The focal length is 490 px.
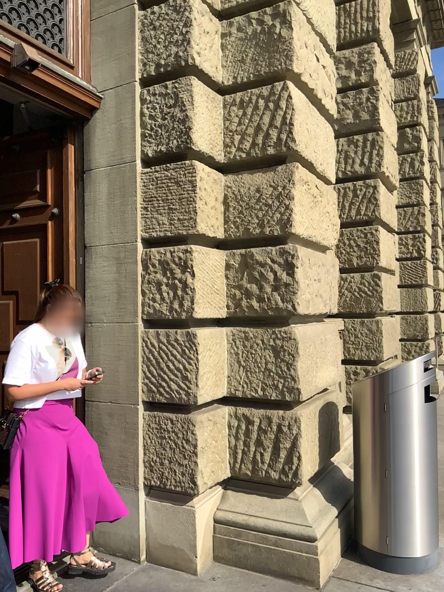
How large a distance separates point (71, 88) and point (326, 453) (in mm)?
2913

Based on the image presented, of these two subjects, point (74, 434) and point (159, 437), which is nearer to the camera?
point (74, 434)

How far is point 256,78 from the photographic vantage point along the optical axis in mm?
3162

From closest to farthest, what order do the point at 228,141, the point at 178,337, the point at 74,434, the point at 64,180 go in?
the point at 74,434
the point at 178,337
the point at 228,141
the point at 64,180

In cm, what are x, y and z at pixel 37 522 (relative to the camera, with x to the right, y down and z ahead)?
(-95, 120, 255)

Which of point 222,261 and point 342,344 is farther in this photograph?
point 342,344

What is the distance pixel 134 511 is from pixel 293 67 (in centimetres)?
299

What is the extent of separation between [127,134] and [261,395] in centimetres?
186

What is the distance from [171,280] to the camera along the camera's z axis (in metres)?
3.01

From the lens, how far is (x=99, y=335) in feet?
10.6

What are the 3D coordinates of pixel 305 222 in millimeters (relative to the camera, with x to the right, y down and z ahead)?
(526, -422, 3088)

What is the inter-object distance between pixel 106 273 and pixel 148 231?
1.35ft

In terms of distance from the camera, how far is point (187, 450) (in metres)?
2.89

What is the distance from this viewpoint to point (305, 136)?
3.22 m

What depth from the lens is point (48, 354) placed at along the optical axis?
2.64m

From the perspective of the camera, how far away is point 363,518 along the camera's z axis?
10.0 feet

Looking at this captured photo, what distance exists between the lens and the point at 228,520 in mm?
3020

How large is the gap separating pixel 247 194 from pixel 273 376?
1.16 meters

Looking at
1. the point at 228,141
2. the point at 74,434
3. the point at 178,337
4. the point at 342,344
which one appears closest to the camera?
the point at 74,434

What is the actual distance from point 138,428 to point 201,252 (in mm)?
1134

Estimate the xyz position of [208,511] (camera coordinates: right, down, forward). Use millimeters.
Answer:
(-76, 1305, 2910)

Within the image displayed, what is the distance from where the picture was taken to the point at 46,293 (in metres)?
2.73

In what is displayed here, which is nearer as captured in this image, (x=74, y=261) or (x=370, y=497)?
(x=370, y=497)
